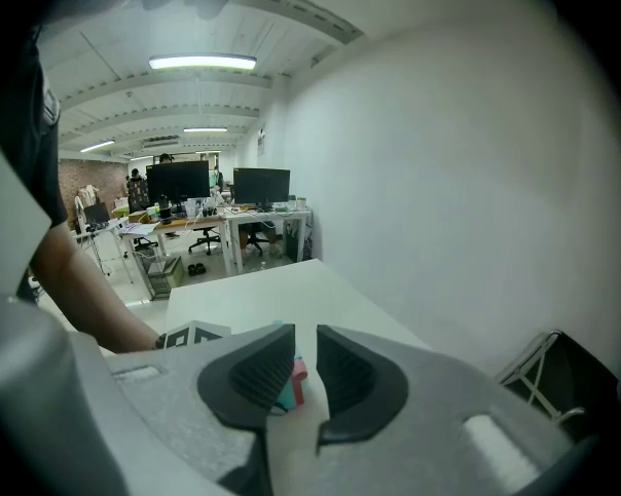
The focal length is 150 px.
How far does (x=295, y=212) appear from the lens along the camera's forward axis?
161.7 cm

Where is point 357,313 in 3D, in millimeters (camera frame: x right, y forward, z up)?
(141, 439, -198)

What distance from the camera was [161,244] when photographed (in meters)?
1.608

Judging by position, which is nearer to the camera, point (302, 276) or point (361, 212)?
point (302, 276)

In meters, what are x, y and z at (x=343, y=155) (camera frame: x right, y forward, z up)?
(0.309, 1.284, 0.846)

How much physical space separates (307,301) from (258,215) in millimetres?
1150

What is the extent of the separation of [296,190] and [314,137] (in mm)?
731

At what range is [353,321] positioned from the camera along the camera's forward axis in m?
0.410

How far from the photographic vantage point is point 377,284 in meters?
1.241

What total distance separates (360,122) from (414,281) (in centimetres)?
130.8

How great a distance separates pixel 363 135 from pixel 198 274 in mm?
2216

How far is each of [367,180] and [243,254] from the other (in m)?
1.834

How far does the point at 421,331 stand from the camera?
0.923m

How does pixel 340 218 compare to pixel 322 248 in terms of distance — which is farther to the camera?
pixel 322 248

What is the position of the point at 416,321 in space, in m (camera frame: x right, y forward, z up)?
(0.781, 0.952, -0.541)

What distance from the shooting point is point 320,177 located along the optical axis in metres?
1.612

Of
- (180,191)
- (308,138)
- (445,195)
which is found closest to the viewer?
(445,195)

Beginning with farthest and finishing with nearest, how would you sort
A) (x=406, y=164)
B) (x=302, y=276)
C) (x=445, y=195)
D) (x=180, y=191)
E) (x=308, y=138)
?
(x=308, y=138)
(x=180, y=191)
(x=406, y=164)
(x=445, y=195)
(x=302, y=276)

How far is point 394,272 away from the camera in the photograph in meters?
1.088

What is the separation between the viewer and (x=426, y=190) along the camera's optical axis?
79.4 cm

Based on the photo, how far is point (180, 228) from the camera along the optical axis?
1014 millimetres

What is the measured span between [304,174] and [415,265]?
158.3 centimetres

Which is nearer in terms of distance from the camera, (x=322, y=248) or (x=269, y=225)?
(x=322, y=248)
